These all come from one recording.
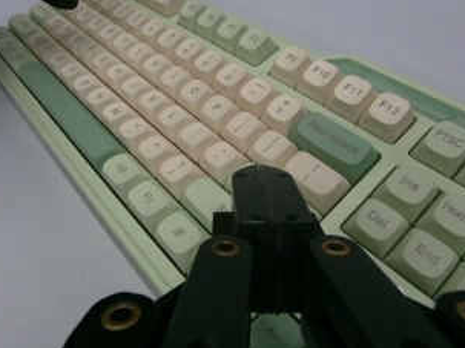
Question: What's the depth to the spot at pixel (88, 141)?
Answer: 17.3 cm

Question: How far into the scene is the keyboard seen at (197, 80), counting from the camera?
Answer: 18.2 cm

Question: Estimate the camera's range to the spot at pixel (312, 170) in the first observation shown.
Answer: 14.0 cm

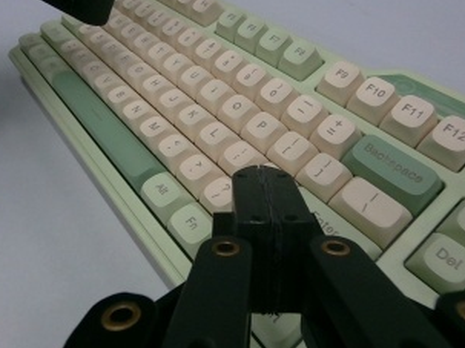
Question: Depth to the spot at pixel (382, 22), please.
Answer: 24.3 cm

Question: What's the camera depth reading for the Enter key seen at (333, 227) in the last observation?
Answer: 12.8 cm

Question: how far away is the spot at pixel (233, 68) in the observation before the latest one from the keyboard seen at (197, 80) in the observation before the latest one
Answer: 2.1 cm

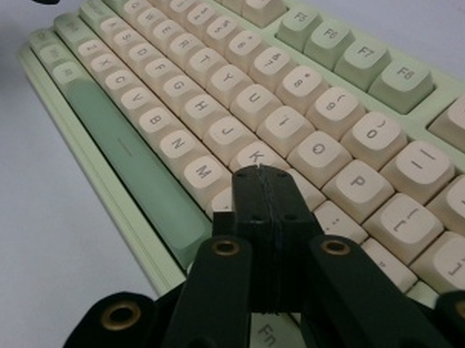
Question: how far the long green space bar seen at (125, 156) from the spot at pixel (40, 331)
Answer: 8.0 cm

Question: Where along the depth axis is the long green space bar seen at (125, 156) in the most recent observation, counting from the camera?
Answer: 14.1 cm

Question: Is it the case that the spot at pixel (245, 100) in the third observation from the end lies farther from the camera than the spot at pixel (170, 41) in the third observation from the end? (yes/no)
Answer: No

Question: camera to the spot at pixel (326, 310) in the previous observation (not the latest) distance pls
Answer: 6.5 cm

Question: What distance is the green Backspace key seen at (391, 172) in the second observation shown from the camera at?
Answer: 13.2 cm

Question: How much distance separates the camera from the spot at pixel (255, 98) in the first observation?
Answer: 16.6 cm

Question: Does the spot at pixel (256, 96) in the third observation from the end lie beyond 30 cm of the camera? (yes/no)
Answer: No

